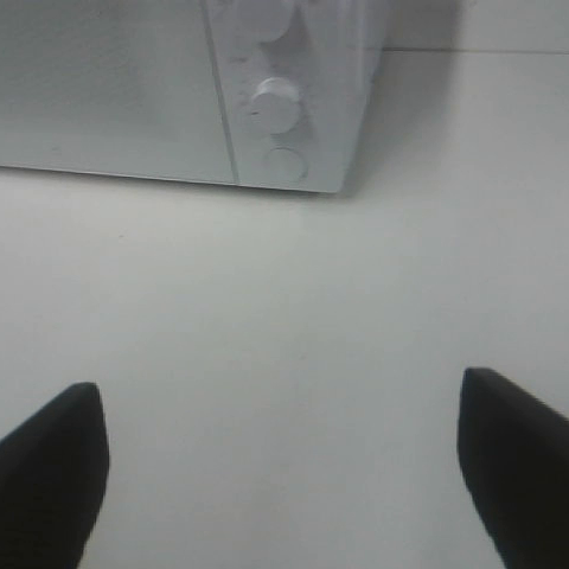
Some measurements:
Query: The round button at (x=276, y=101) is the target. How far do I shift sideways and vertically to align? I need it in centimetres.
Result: Move 1.1 cm to the right and 3.0 cm up.
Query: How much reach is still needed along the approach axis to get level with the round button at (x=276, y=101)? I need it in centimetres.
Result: Looks like 32.5 cm.
